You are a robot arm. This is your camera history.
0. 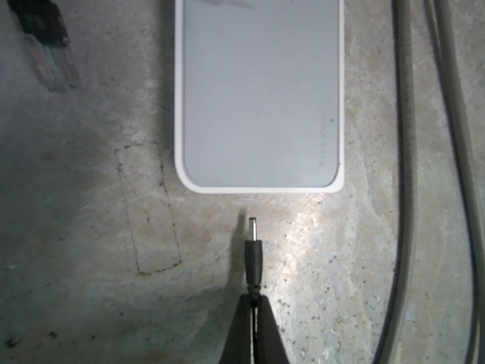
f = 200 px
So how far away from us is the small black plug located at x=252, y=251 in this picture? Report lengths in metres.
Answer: Around 0.09 meters
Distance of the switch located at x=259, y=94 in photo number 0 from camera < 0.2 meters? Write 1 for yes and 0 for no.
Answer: 1
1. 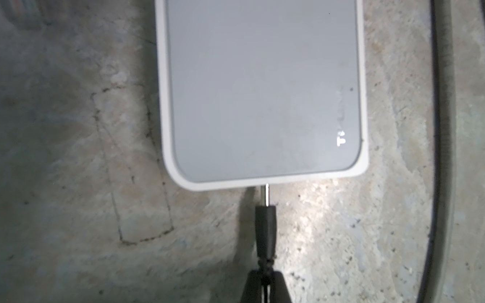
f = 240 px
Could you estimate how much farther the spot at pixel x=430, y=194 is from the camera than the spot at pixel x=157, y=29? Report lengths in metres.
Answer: Around 0.04 meters
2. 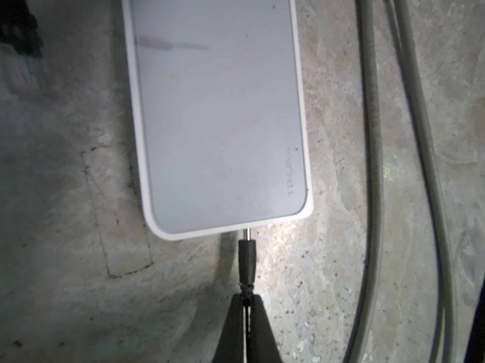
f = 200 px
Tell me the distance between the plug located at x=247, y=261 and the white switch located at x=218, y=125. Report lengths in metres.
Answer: Around 0.06 meters
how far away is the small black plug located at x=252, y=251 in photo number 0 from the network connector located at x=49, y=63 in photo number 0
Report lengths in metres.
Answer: Around 0.11 meters
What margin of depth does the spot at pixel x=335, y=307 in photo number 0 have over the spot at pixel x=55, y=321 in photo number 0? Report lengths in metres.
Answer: Around 0.02 meters
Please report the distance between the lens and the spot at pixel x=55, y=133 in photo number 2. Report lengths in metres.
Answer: Around 0.09 meters
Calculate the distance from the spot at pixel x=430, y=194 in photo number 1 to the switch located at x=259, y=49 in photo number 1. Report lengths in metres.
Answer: Around 0.11 meters
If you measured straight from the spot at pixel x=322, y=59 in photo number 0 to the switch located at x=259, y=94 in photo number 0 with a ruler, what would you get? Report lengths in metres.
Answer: Around 0.03 meters
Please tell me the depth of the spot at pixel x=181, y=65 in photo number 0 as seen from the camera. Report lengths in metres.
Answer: Around 0.08 meters
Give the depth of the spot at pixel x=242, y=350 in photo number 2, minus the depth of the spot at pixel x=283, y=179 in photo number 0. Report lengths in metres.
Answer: -0.02 meters
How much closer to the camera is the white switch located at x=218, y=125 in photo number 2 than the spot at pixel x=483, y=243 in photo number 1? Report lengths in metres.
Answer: 0.03 meters
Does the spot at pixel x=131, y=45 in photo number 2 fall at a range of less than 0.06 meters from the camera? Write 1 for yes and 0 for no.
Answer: 0
